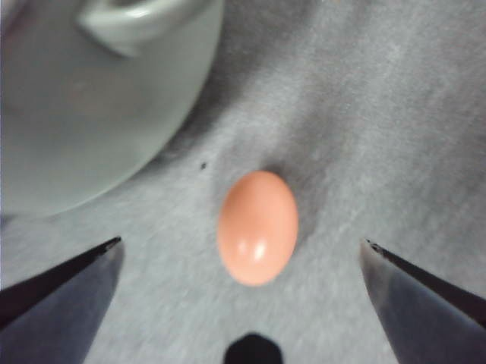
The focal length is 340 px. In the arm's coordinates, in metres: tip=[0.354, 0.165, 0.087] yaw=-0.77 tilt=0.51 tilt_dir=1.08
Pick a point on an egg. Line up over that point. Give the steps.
Egg: pixel (257, 227)
Spot straight below the gripper: (259, 241)
Offset right in the image ≈ -0.001 m
Offset up in the image ≈ 0.006 m
Image right, in the arm's axes = (cos(yaw), sin(yaw)) = (cos(-0.77), sin(-0.77)) = (0.718, -0.696)
Image up, in the arm's axes = (-sin(yaw), cos(yaw)) = (0.696, 0.718)
Move = offset right × image right + offset up × image up = -0.001 × (0.718, -0.696) + 0.006 × (0.696, 0.718) = (0.003, 0.005) m
New position = tip + move = (0.354, 0.165) + (0.003, 0.005) = (0.357, 0.170) m
Length of the move = √(0.003² + 0.005²) = 0.006 m
Lined up to begin with (within 0.02 m)? 0.006 < 0.02, so yes
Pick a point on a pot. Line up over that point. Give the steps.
Pot: pixel (91, 99)
Spot straight below the gripper: (259, 241)
Offset right in the image ≈ -0.053 m
Offset up in the image ≈ 0.052 m
Image right, in the arm's axes = (cos(yaw), sin(yaw)) = (cos(-0.77), sin(-0.77)) = (0.718, -0.696)
Image up, in the arm's axes = (-sin(yaw), cos(yaw)) = (0.696, 0.718)
Move = offset right × image right + offset up × image up = -0.053 × (0.718, -0.696) + 0.052 × (0.696, 0.718) = (-0.002, 0.074) m
New position = tip + move = (0.354, 0.165) + (-0.002, 0.074) = (0.352, 0.239) m
Length of the move = √((-0.002)² + 0.074²) = 0.074 m
Lined up to begin with (within 0.02 m)? 0.074 ≥ 0.02, so no
